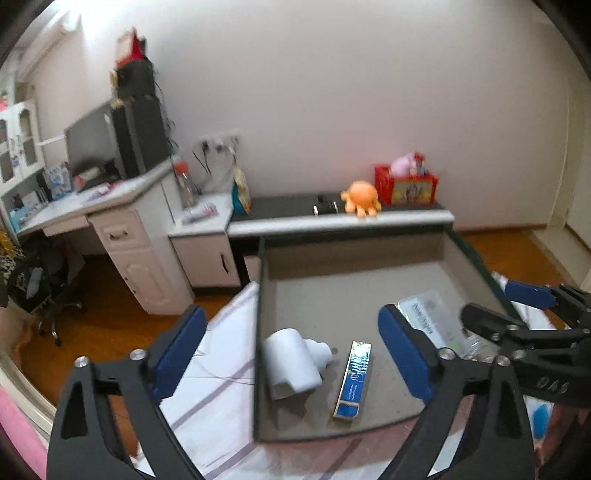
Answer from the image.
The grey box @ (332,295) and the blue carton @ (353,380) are 11.6 centimetres apart.
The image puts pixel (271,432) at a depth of 14.0 centimetres.
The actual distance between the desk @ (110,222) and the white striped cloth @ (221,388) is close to 90.0 centimetres.
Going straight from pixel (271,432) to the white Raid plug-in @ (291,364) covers 7.0 centimetres.
